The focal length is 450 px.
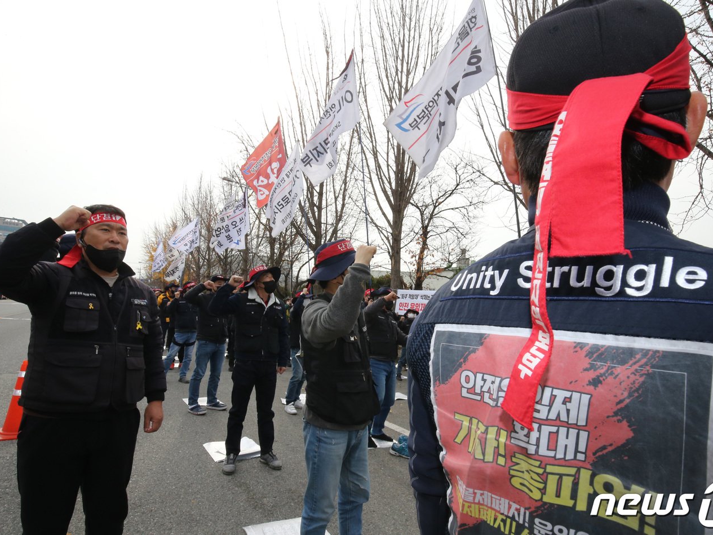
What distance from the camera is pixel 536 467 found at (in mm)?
769

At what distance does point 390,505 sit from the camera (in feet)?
12.9

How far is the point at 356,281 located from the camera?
2.50 meters

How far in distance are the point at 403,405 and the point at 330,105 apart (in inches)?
208

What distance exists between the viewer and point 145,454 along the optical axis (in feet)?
16.4

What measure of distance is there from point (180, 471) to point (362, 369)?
9.20ft

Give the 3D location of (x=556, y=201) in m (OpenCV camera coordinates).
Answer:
(0.35, -0.12, 0.78)

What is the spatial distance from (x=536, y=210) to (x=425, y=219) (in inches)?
858

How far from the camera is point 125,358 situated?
107 inches

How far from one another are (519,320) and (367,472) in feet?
8.03

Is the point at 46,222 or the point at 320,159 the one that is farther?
the point at 320,159

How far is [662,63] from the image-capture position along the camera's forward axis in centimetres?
82

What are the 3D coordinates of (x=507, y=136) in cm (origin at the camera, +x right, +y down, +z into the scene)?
(36, -31, 107)

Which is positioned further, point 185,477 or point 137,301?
point 185,477

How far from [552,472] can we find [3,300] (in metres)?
70.2

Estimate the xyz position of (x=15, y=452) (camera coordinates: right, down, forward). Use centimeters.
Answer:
(-364, 198, 481)

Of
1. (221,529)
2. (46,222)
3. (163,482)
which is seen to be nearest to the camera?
(46,222)

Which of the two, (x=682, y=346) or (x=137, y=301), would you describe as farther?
(x=137, y=301)

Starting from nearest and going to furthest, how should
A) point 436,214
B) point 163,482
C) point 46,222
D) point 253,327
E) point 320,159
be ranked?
point 46,222 → point 163,482 → point 253,327 → point 320,159 → point 436,214

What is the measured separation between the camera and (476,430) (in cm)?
86

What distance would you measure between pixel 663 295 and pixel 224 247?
33.3 feet

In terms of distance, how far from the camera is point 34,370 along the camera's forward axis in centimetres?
247

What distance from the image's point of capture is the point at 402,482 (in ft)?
14.7
